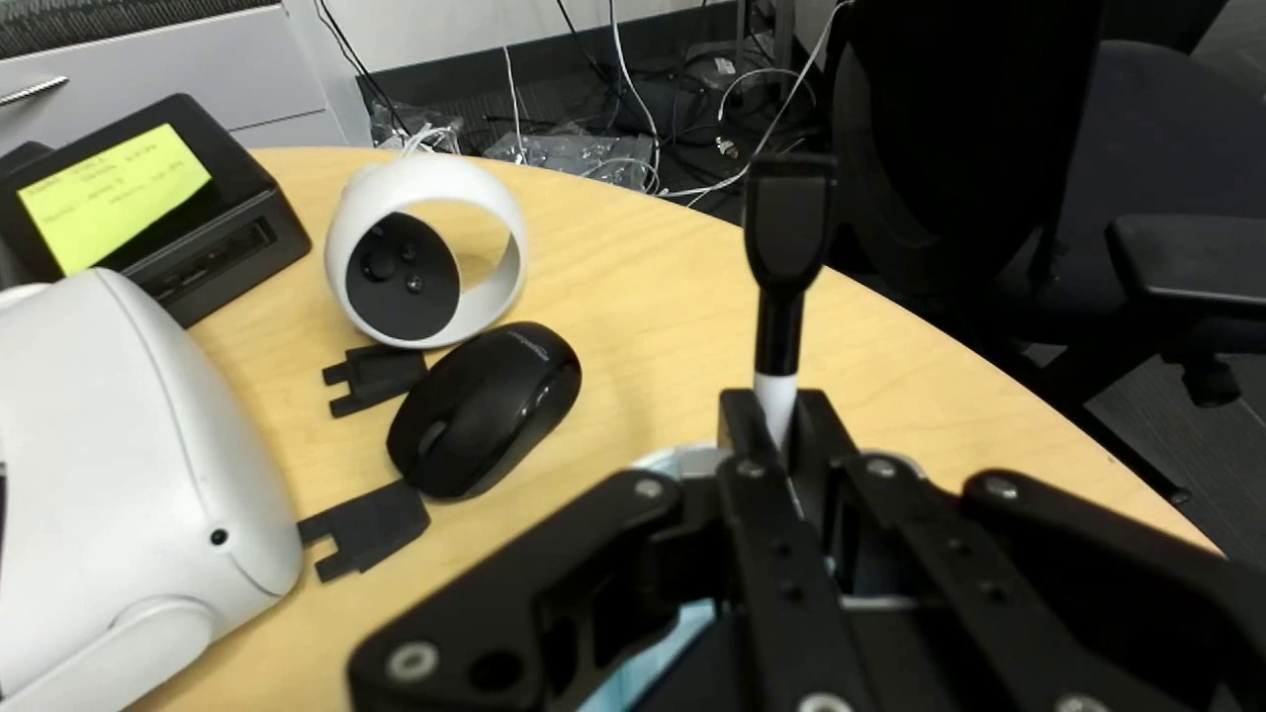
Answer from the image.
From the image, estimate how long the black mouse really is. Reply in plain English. Maybe 0.093 m.
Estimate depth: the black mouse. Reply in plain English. 0.317 m, roughly.
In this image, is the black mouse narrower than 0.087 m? Yes
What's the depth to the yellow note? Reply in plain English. Roughly 0.361 m.
